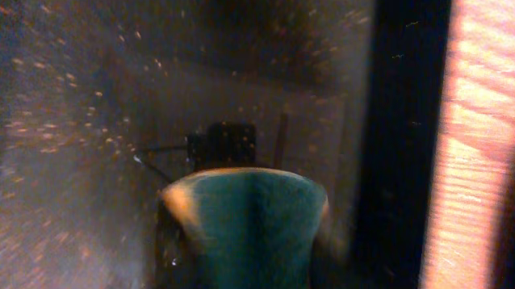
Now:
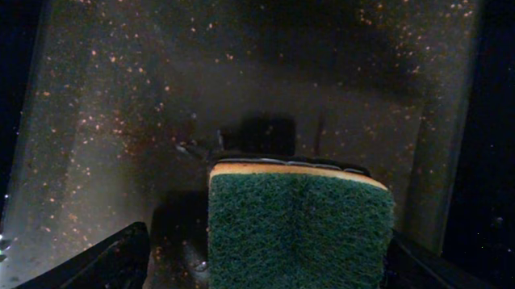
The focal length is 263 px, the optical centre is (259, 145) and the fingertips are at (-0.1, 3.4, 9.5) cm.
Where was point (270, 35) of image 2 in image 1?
[216, 36]
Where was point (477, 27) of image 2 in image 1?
[370, 32]
